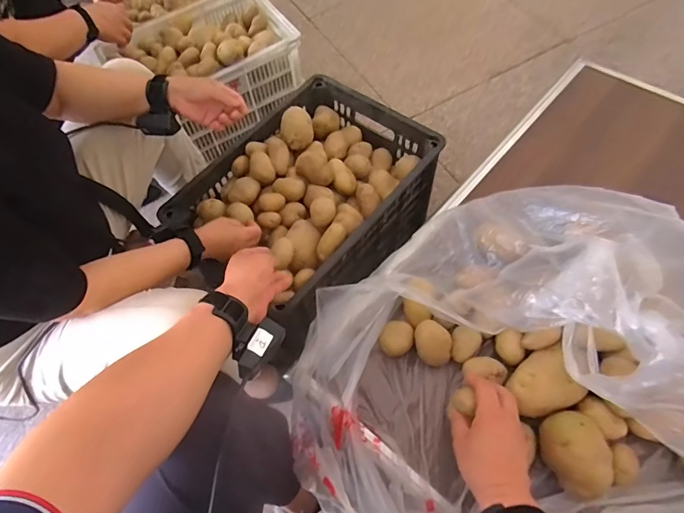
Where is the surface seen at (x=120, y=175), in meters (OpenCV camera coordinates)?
(-0.421, -0.153, 0.773)

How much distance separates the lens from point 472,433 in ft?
1.65

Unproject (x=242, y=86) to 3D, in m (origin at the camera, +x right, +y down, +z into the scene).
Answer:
(-0.269, -0.452, 1.120)

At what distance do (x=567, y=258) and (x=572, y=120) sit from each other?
0.51 metres

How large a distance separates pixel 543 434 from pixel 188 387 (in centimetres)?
46.2

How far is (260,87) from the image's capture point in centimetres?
115.7

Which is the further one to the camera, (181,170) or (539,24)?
(539,24)

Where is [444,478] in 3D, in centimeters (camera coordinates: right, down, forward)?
(13.8, 30.4, 57.9)

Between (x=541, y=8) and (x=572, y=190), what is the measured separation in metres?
1.31

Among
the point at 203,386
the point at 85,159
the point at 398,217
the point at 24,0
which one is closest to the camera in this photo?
the point at 203,386

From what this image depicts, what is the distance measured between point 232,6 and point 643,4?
151.9 cm

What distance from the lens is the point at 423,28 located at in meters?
1.54

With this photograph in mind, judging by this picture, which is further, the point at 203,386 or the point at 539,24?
the point at 539,24

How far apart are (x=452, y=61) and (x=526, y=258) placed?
3.600 ft

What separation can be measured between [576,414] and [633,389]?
0.12 m

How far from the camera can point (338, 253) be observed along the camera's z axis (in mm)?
754

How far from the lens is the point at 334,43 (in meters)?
1.53

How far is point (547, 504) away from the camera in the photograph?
548 mm

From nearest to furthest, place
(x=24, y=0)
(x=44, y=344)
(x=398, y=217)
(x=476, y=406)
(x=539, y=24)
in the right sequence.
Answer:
(x=476, y=406), (x=44, y=344), (x=398, y=217), (x=24, y=0), (x=539, y=24)

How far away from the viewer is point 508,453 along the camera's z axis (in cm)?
46.9

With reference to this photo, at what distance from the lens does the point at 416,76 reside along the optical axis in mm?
1432

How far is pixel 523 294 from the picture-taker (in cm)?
53.5

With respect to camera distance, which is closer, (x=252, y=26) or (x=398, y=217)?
(x=398, y=217)
